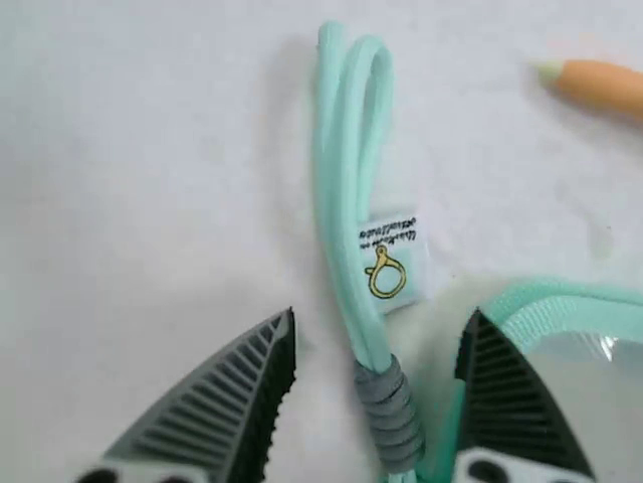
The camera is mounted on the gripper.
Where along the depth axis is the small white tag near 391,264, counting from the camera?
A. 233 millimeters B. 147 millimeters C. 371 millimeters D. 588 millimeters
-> B
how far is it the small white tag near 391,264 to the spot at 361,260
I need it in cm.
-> 1.1 centimeters
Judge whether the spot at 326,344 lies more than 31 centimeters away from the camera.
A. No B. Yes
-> A
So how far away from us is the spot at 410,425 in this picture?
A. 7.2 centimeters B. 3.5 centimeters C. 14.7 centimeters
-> C
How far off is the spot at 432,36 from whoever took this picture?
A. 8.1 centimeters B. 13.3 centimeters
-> B
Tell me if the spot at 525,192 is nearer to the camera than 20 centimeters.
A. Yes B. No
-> A
